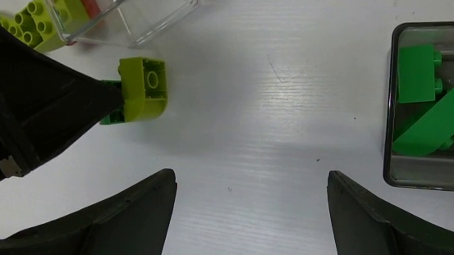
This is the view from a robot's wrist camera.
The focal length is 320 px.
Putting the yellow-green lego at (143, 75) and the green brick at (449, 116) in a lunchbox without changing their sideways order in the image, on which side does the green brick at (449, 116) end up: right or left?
right
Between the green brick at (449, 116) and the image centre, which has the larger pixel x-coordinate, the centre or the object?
the object
